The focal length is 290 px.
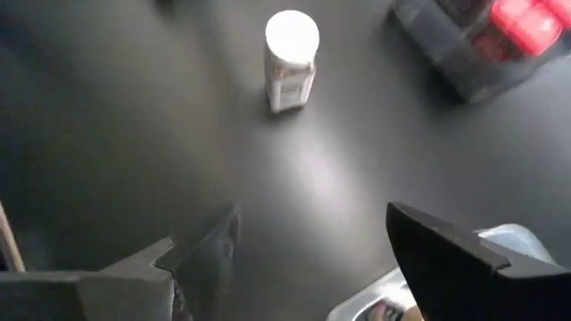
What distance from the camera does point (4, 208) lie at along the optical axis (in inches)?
11.03

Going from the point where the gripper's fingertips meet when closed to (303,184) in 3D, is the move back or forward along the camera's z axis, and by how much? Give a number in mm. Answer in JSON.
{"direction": "forward", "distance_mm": 211}

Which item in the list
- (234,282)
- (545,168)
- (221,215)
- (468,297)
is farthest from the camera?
(545,168)

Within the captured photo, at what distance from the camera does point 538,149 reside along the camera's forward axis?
1.204 feet

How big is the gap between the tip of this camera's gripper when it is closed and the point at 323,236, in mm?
209

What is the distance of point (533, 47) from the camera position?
28.0 centimetres

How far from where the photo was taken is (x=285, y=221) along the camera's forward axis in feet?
1.01

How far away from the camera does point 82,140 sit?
30.5 cm

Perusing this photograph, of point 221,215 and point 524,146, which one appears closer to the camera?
point 221,215

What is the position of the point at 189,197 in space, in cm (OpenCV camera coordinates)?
(-10.5, 3.5, 30.3)

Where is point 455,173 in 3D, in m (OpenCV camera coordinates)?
(0.198, 0.012, 0.345)

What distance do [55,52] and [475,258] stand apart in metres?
0.43

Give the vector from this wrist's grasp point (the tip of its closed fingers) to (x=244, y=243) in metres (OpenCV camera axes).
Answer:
(-0.057, 0.064, 0.188)

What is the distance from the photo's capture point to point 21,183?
0.29m

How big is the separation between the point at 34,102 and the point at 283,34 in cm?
28.5

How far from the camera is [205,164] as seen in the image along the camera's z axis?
0.31 meters

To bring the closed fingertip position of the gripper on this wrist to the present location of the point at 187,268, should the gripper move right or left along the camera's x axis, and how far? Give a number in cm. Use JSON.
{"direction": "left", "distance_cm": 3.3}

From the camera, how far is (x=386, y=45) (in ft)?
1.25

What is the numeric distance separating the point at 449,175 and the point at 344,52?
199 mm

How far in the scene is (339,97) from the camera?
353 mm

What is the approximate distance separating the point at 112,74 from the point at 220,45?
12.7 centimetres

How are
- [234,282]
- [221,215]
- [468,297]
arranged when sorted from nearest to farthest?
[468,297] → [221,215] → [234,282]

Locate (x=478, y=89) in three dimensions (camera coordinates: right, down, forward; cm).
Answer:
(21.1, -8.3, 32.1)

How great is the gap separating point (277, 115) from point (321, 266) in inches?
6.81

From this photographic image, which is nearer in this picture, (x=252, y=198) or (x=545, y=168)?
(x=252, y=198)

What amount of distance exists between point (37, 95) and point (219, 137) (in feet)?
0.66
